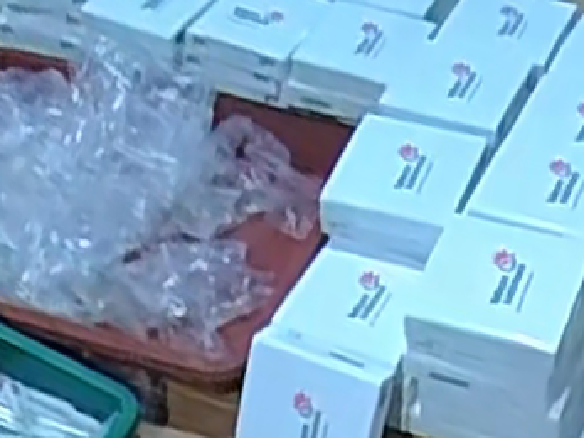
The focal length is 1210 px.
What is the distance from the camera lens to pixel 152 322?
818 millimetres

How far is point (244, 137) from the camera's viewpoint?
0.909 metres

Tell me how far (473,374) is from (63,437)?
26.0 cm

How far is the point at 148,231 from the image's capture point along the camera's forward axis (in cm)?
87.4

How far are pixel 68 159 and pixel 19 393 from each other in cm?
17.4

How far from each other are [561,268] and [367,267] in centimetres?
13.6

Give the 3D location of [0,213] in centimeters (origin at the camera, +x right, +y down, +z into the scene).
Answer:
(-19.6, -0.4, 83.4)

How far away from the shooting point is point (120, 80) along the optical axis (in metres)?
0.915

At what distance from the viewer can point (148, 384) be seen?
2.556 ft

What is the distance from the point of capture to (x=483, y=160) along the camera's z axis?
750mm

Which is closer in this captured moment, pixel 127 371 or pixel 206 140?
pixel 127 371

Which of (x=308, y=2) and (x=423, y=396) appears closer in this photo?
(x=423, y=396)

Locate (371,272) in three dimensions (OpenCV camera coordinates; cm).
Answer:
(4.9, 3.3, 74.4)

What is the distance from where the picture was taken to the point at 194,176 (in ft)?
2.924

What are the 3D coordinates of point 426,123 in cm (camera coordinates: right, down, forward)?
(8.8, -6.2, 78.9)

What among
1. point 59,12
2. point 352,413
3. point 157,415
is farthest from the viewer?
point 59,12

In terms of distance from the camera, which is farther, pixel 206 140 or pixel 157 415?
pixel 206 140

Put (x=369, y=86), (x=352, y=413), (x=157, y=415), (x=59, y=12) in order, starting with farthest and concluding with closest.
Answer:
(x=59, y=12) → (x=369, y=86) → (x=157, y=415) → (x=352, y=413)

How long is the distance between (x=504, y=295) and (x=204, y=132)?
1.047 ft

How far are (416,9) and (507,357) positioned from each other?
0.358 m

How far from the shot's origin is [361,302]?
0.732 meters

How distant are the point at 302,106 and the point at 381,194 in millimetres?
183

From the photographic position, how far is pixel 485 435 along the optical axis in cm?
70.5
